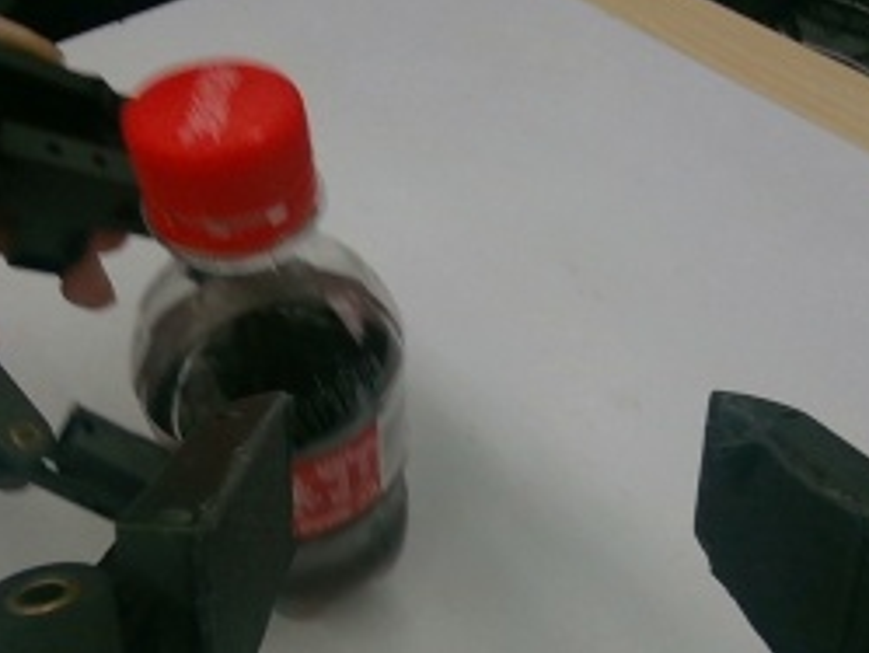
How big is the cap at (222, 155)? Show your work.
Real size: about 3.3 cm
Endpoints: (199, 63), (246, 252)
Size in the image = sqrt((246 - 199)^2 + (252 - 63)^2) = 195 px
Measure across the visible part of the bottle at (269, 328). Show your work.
Real size: about 5.5 cm
Endpoints: (138, 387), (377, 280)
Size in the image = sqrt((377 - 138)^2 + (387 - 280)^2) = 262 px
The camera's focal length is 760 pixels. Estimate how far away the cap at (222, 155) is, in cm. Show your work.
Distance from the camera = focal length * real size / size in the image = 760 * 3.3 / 195 = 12.9 cm
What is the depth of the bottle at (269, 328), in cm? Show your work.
Distance from the camera = focal length * real size / size in the image = 760 * 5.5 / 262 = 16.0 cm
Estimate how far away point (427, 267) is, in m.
0.352
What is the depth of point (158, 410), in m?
0.157
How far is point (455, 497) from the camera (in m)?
0.282
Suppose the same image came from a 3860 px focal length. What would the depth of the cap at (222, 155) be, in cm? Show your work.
Distance from the camera = focal length * real size / size in the image = 3860 * 3.3 / 195 = 65.3 cm
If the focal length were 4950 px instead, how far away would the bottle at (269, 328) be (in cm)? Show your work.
Distance from the camera = focal length * real size / size in the image = 4950 * 5.5 / 262 = 103.9 cm
